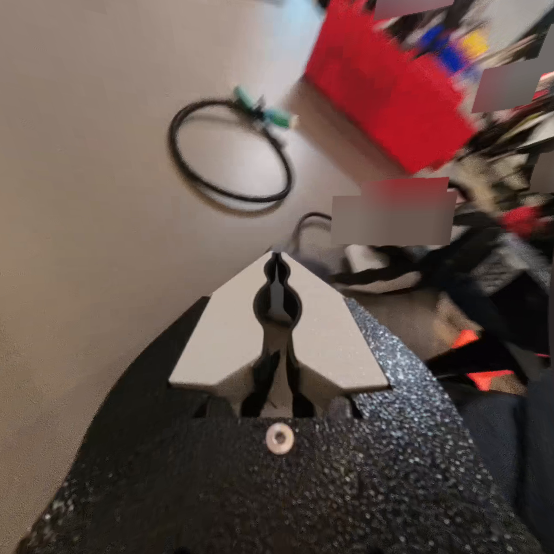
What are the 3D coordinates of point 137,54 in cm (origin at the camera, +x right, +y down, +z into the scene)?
(-14.0, -22.4, 23.4)

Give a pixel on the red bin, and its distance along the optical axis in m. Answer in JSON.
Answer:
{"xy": [389, 98], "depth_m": 0.360}

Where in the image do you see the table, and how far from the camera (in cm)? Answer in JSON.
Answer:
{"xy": [90, 179], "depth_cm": 16.3}

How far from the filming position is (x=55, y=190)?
15.0 cm

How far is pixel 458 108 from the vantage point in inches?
13.03

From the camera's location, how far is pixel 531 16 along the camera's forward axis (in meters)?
3.365

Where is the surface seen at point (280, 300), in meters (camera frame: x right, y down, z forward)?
(0.003, 0.020, 0.195)

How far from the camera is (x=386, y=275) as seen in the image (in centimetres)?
21.8

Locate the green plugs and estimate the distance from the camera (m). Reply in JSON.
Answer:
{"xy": [275, 118], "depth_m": 0.273}

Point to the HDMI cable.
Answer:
[228,156]

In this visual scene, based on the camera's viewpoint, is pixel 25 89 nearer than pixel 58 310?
No

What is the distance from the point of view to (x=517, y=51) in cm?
218.1

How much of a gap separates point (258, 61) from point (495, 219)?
374 mm

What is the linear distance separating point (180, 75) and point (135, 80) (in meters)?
0.054

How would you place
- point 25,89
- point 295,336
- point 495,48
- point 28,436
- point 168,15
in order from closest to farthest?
point 295,336 → point 28,436 → point 25,89 → point 168,15 → point 495,48

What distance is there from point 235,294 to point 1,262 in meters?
0.133

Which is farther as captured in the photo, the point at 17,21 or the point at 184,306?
the point at 17,21

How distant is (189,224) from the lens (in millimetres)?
185

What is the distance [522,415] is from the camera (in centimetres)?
26.8

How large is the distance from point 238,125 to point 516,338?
33.3 cm

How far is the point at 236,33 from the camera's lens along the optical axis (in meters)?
0.349
